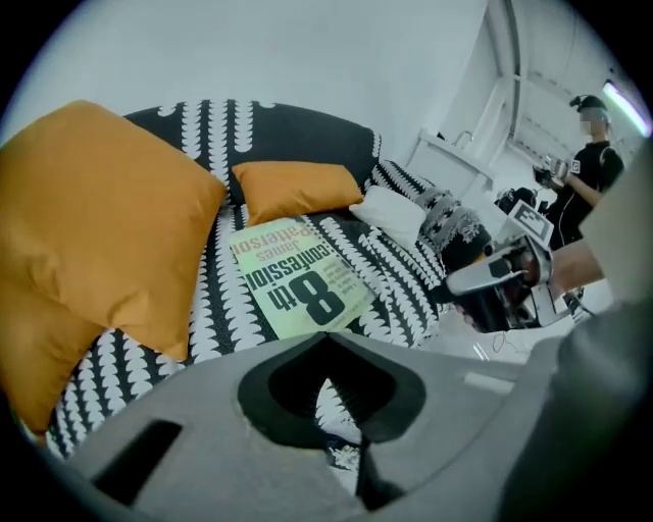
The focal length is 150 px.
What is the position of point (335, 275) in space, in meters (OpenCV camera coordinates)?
(0.013, 0.030, 0.268)

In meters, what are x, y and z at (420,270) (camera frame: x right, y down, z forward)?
(0.265, 0.034, 0.399)

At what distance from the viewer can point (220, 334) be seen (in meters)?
0.188

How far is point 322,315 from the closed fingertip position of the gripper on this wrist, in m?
0.109

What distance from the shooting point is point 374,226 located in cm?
44.1

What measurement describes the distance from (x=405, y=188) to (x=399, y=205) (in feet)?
0.529

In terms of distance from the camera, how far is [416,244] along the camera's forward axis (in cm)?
48.2

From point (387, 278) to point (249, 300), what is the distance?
279 mm

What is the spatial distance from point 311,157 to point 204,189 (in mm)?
344

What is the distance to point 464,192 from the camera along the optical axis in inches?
27.30

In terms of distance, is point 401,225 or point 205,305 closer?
point 205,305

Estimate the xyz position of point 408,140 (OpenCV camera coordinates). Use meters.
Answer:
(0.498, -0.733, 0.745)

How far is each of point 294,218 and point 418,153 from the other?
1036mm

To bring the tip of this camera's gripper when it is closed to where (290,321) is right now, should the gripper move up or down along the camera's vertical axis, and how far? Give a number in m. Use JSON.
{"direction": "down", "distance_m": 0.032}

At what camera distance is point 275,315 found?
19.7 cm

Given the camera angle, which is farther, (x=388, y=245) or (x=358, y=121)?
(x=358, y=121)

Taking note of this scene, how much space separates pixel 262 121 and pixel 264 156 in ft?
0.335

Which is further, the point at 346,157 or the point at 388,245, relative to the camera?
the point at 346,157

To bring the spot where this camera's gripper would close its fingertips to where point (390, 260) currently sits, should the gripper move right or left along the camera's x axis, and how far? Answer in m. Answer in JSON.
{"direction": "right", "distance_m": 0.163}

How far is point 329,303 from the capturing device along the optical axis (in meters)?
0.230

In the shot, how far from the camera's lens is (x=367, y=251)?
1.265ft

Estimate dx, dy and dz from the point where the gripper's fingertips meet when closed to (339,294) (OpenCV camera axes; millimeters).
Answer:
(11, 4, 135)

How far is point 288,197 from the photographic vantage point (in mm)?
350

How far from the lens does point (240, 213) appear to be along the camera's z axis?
401 millimetres

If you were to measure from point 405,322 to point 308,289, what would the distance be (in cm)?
22.6

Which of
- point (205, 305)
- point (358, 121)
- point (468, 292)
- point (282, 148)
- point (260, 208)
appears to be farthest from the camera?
point (358, 121)

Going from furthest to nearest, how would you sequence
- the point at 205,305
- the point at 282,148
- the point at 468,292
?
the point at 282,148
the point at 205,305
the point at 468,292
